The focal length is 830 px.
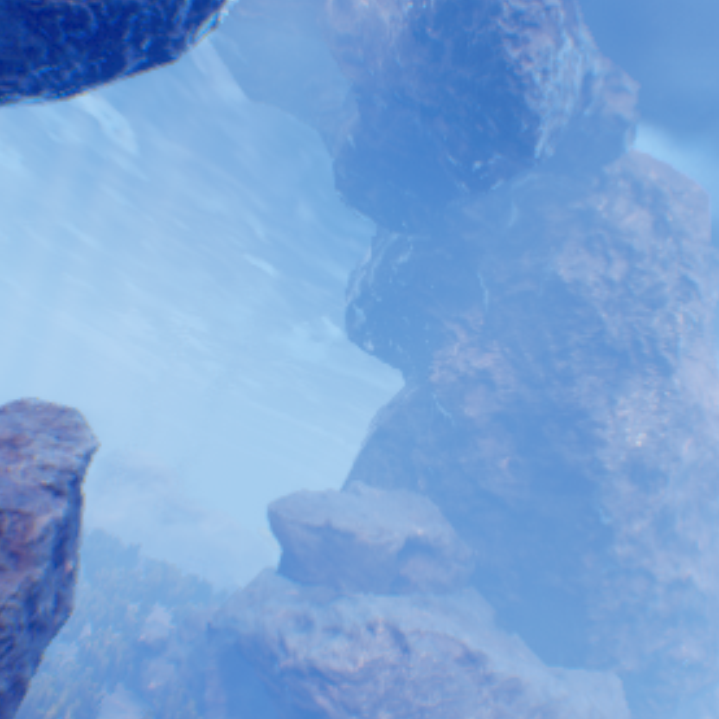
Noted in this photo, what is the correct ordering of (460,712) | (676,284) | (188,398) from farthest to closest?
(188,398) > (676,284) > (460,712)

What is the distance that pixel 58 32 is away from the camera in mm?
5473

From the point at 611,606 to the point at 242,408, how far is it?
50664mm

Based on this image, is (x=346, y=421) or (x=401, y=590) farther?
(x=346, y=421)

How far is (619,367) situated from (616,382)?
0.29 meters

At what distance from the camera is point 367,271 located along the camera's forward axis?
696 inches

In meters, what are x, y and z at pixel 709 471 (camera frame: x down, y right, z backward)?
(2.15, 6.79, -15.63)

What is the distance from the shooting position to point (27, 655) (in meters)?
5.48

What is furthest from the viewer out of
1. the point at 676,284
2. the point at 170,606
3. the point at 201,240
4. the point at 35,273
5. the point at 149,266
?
the point at 35,273

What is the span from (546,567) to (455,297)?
18.0 ft

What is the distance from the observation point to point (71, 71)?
5768 mm

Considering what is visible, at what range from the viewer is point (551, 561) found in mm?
15519

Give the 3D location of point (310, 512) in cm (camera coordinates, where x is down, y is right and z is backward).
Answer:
(270, -82, -1473)

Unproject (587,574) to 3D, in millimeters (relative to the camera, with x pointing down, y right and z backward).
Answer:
(3942, 4220, -14985)

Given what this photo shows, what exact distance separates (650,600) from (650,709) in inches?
146

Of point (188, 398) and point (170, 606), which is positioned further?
point (188, 398)

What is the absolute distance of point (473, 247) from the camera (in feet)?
51.5

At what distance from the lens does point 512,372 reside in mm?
15701

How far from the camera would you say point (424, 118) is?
12.2m

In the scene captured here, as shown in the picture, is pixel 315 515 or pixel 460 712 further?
pixel 315 515

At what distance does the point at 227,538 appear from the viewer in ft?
110

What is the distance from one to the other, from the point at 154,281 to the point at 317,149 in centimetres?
2073

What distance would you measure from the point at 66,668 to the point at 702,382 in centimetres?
1296
